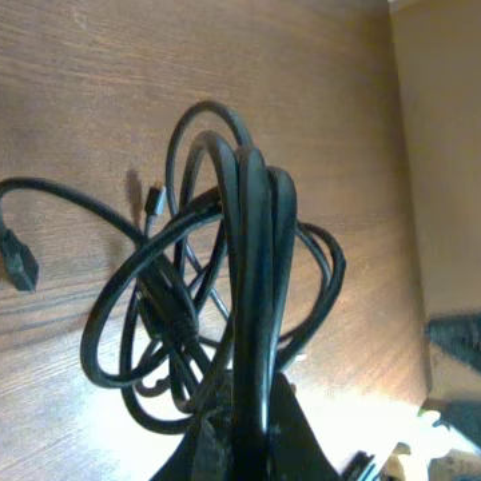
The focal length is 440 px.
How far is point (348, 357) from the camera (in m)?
0.619
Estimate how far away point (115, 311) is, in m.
0.327
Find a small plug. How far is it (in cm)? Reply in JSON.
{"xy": [20, 262], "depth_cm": 26.8}
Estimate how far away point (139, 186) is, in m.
0.353
